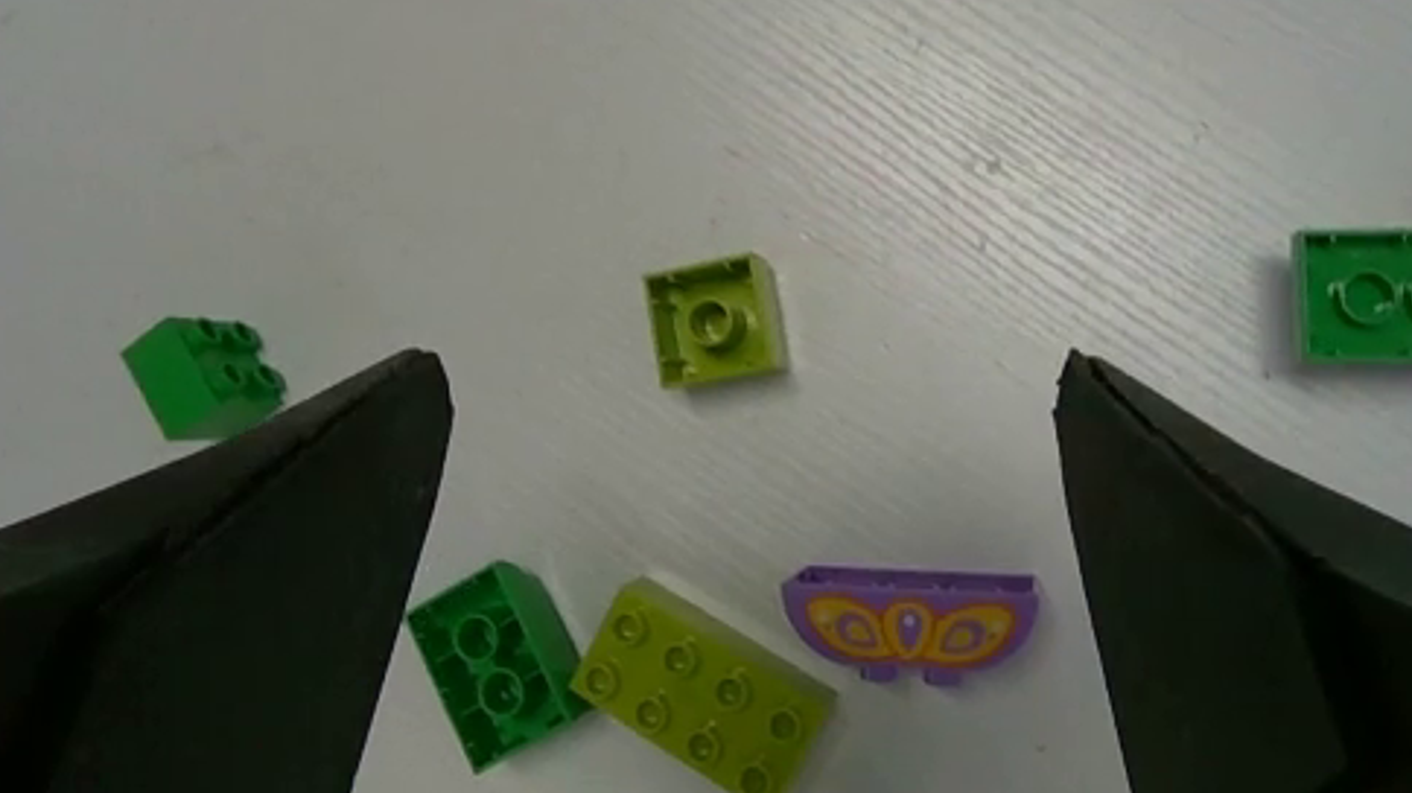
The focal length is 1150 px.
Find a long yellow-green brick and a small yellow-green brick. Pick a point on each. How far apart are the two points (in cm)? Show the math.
Long yellow-green brick: at (707, 695), depth ≈ 29.7 cm
Small yellow-green brick: at (716, 322), depth ≈ 31.2 cm
Gap in the image plane ≈ 9.7 cm
Depth gap = 31.2 - 29.7 = 1.5 cm
Straight-line distance = √(gap in the image plane² + depth gap²) = √(9.7² + 1.5²) = 9.8 cm
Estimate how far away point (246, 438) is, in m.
0.110
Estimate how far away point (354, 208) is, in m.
0.357
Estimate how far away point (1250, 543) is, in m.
0.089
